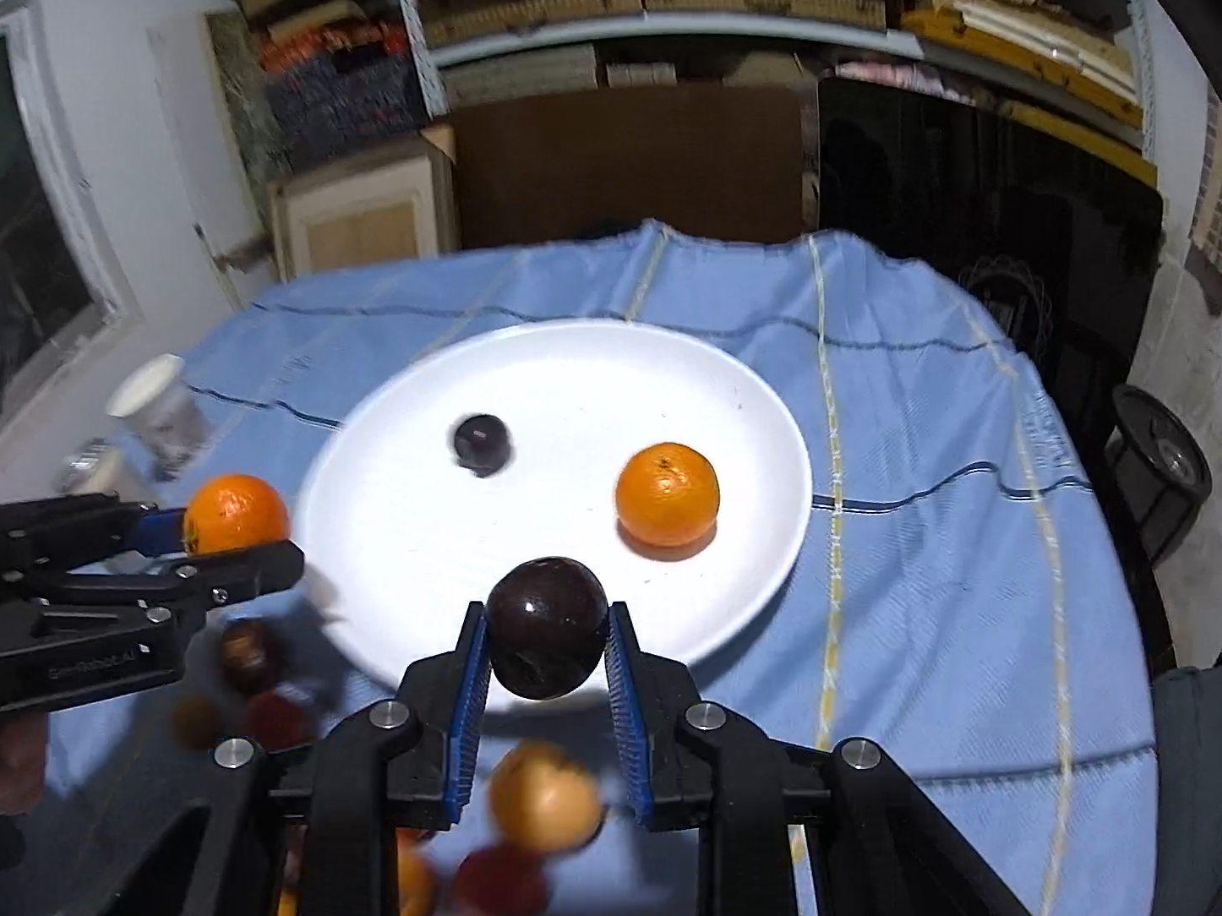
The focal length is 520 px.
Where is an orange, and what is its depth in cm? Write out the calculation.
Location: (665, 487)
Edge pixels: (667, 442), (667, 547)
Size in pixels = 547 - 442 = 105 px
True size ≈ 4.6 cm
Distance from the camera = focal length · true size / size in pixels = 520 · 4.6 / 105 = 22.8 cm
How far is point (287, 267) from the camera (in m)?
1.382
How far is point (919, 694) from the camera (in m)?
0.165
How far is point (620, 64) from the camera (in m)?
0.923
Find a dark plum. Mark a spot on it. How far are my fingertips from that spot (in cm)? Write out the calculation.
Where the fingertips would meet: at (553, 629), depth ≈ 12.9 cm
Dark plum: at (548, 610), depth ≈ 10.7 cm
Ahead = object depth - fingertip depth = 10.7 - 12.9 = -2.2 cm
Right of the fingertips ≈ -0.1 cm
Down from the fingertips ≈ -1.0 cm
Distance = √(ahead² + right² + down²) = √((-2.2)² + (-0.1)² + (-1.0)²) = 2.4 cm
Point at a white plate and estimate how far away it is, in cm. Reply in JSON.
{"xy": [402, 537], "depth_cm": 27.0}
